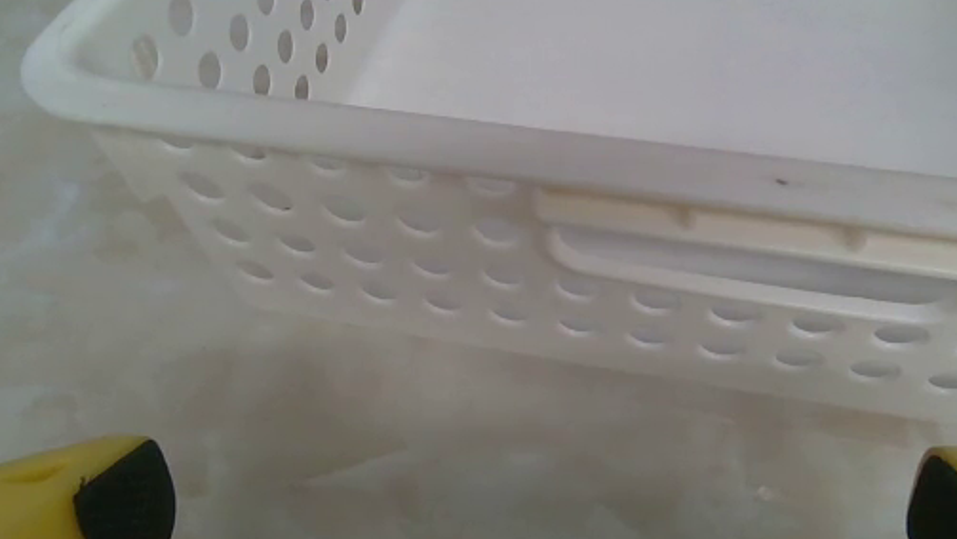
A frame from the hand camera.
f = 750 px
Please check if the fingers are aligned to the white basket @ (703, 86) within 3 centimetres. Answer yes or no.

No

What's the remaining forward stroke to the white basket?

About 16.0 centimetres along the axis.

